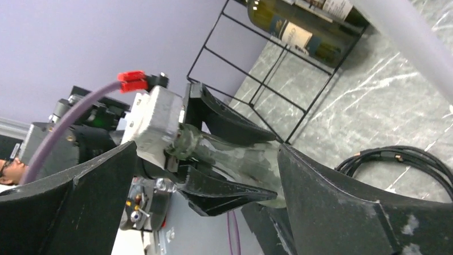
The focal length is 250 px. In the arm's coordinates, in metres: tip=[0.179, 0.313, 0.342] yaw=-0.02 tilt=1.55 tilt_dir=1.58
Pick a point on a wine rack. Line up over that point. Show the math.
Wine rack: at (294, 128)
Where the gripper would land: (437, 229)
Error right in the picture ~ -0.155 m
Error up in the picture ~ 0.238 m
Picture right, in the arm's axes = (cos(yaw), sin(yaw)) = (cos(-0.02), sin(-0.02)) = (1.000, -0.020)
Picture up, in the arm's axes = (-sin(yaw), cos(yaw)) = (0.020, 1.000)
Move = error right * picture right + error up * picture up = -0.155 * (1.000, -0.020) + 0.238 * (0.020, 1.000) = (-0.150, 0.241) m
Target = tip + move = (0.179, 0.313) + (-0.150, 0.241) = (0.029, 0.554) m
Length of the move = sqrt((-0.150)**2 + 0.241**2) = 0.284 m
Lined up before the move (within 0.02 m)? 0.284 >= 0.02, so no
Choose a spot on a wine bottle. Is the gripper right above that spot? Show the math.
Wine bottle: at (314, 35)
Where the gripper would land: (437, 229)
Error right in the picture ~ -0.002 m
Error up in the picture ~ 0.313 m
Picture right, in the arm's axes = (cos(yaw), sin(yaw)) = (cos(-0.02), sin(-0.02)) = (1.000, -0.020)
Picture up, in the arm's axes = (-sin(yaw), cos(yaw)) = (0.020, 1.000)
Move = error right * picture right + error up * picture up = -0.002 * (1.000, -0.020) + 0.313 * (0.020, 1.000) = (0.004, 0.313) m
Target = tip + move = (0.179, 0.313) + (0.004, 0.313) = (0.183, 0.626) m
Length of the move = sqrt(0.004**2 + 0.313**2) = 0.313 m
Lined up (within 0.02 m)? 0.313 >= 0.02, so no
